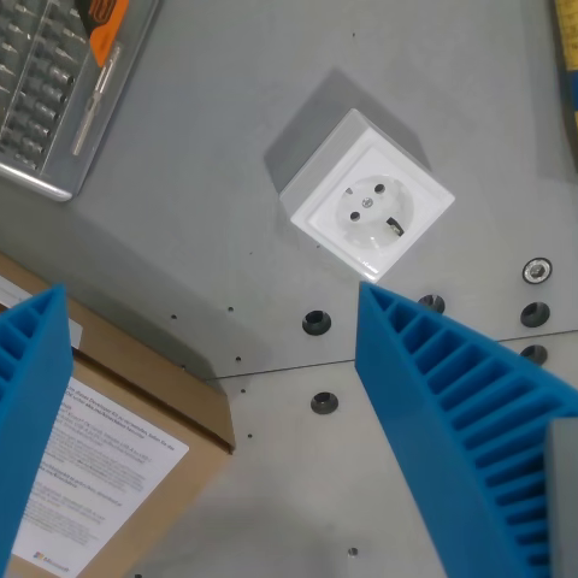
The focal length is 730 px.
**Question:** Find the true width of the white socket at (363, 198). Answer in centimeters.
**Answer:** I'd say 7.3cm.

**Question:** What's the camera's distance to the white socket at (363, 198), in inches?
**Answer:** Maybe 15.2in.

